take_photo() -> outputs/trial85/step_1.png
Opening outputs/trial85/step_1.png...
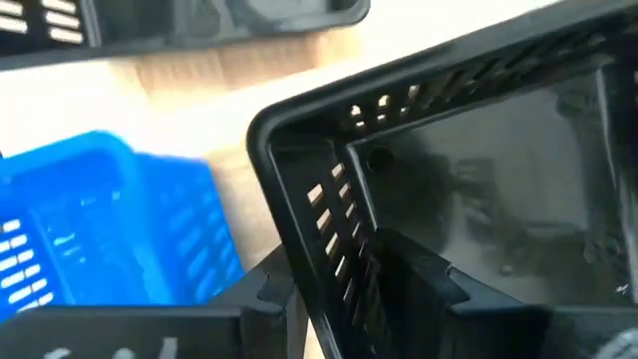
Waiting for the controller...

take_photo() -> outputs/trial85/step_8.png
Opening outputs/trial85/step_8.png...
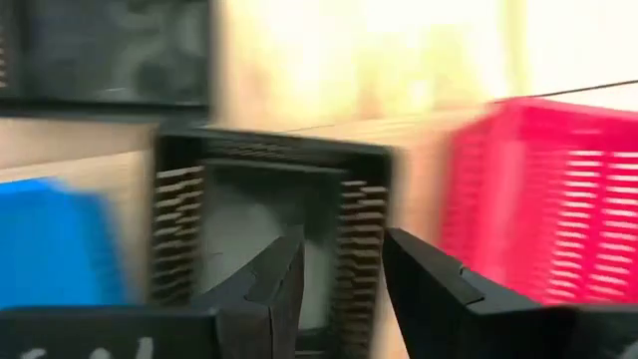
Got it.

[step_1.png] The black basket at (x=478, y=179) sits 0.124 m from the camera.
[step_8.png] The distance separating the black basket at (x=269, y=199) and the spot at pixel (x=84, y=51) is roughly 0.162 m.
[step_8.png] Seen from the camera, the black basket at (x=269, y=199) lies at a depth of 0.196 m.
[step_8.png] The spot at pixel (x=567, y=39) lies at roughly 0.278 m from the camera.
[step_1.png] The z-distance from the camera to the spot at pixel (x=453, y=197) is 0.127 m.
